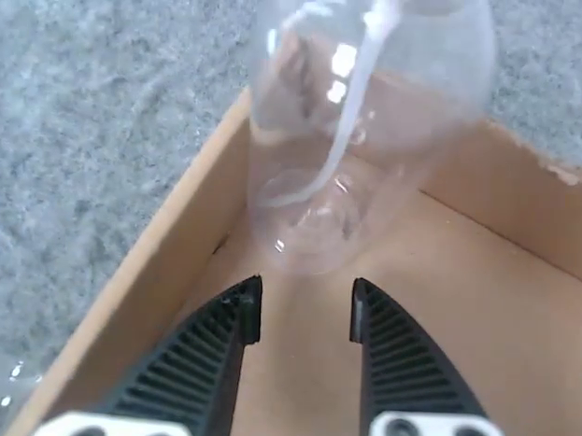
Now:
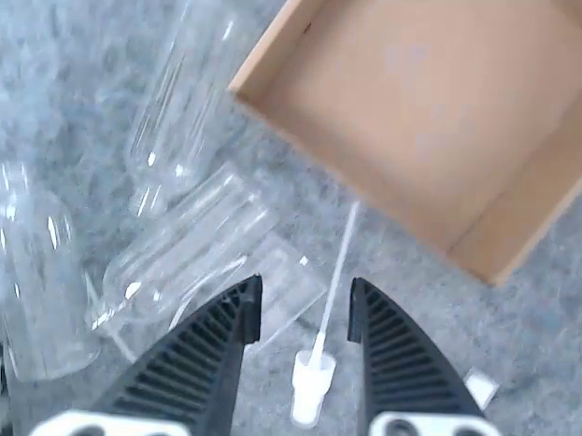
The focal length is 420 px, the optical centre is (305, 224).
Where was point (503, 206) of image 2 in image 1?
out of view
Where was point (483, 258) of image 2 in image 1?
out of view
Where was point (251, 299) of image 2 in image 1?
on the gripper
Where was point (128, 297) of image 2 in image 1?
out of view
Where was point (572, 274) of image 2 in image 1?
out of view
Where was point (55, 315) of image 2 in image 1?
out of view
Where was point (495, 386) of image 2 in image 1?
out of view
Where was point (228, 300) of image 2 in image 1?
on the gripper
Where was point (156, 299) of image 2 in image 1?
out of view
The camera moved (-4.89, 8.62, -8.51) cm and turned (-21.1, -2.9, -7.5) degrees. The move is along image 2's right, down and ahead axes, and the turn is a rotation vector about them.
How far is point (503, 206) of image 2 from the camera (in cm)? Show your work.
In image 1: out of view, so can't triangulate
Depth ≈ 24.1 cm
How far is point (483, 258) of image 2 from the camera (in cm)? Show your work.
In image 1: out of view, so can't triangulate
Depth ≈ 22.1 cm
